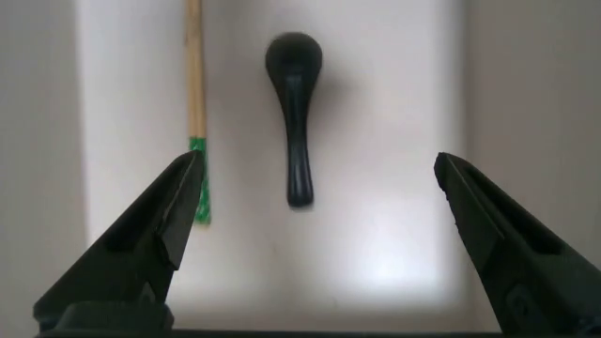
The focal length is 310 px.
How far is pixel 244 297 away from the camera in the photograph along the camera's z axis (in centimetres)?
27.3

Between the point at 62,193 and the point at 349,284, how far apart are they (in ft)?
0.827

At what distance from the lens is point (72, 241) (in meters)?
0.253

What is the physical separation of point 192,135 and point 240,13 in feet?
0.378

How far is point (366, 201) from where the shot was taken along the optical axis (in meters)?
0.271

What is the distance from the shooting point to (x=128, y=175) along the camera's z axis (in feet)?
0.875

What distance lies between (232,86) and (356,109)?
0.111 meters

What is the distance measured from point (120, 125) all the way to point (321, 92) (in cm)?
17.7

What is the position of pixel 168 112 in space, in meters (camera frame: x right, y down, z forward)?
(-0.114, -0.050, 0.268)

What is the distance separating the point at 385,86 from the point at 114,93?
237mm

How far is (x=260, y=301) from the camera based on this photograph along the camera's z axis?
0.893ft

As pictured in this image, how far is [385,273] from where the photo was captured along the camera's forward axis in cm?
27.1

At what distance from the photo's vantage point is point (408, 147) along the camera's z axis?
0.271 m

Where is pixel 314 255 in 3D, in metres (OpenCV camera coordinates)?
(0.014, 0.077, 0.271)

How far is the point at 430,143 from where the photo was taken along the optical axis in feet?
0.888

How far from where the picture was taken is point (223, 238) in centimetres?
27.3

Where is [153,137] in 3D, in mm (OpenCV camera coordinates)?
(-127, -27, 267)
